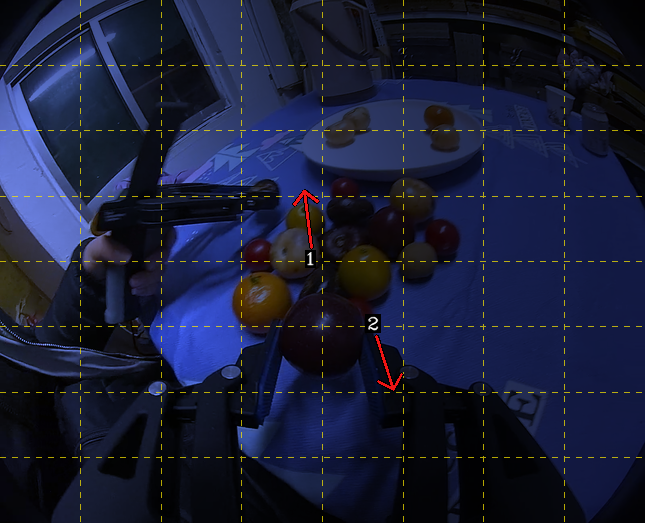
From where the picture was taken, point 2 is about 2.8 inches away.
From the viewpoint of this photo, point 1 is 11.8 inches away.
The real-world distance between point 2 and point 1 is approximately 10.6 inches.
